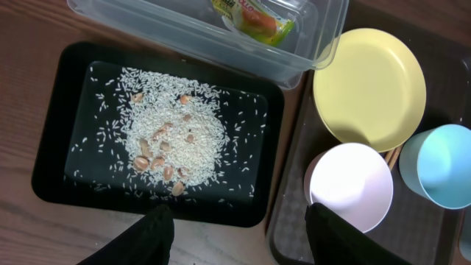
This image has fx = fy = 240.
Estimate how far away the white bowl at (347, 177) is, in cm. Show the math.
True span ≈ 12.5 cm
Edge pixels: (313, 160), (390, 203)
Span in the image = √((390 - 313)² + (203 - 160)²) = 88 px
Distance from the camera = focal length × true span / span in the image = 240 × 12.5 / 88 = 34.1 cm
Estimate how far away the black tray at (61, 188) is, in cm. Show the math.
True span ≈ 27.2 cm
Edge pixels: (46, 118), (274, 159)
Span in the image = √((274 - 46)² + (159 - 118)²) = 232 px
Distance from the camera = focal length × true span / span in the image = 240 × 27.2 / 232 = 28.1 cm
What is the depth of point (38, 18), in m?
0.305
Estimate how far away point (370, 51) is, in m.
0.369
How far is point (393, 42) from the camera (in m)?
0.361
